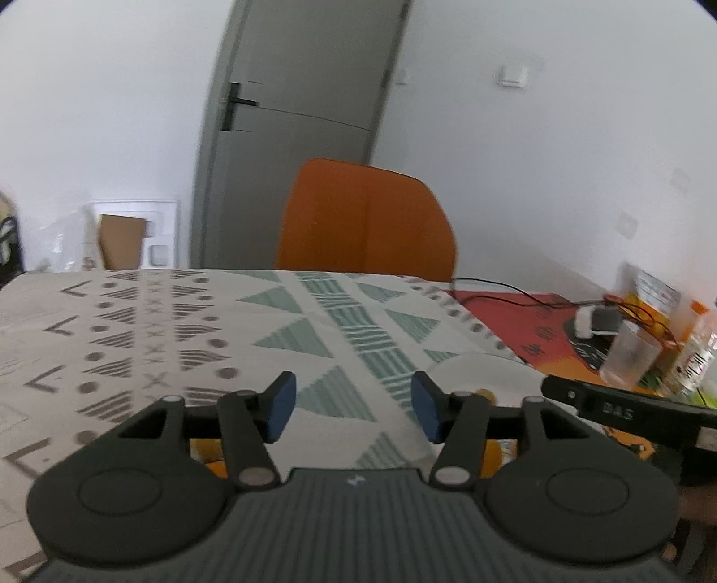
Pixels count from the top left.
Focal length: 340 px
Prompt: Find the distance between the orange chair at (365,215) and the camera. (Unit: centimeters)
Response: 80.4 cm.

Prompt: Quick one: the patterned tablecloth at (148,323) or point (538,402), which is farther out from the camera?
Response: The patterned tablecloth at (148,323).

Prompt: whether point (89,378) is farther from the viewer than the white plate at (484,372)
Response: No.

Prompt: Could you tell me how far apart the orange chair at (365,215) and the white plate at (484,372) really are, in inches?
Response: 22.4 in.

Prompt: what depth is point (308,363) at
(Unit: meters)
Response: 0.317 m.

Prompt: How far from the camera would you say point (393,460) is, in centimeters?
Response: 23.7 cm.

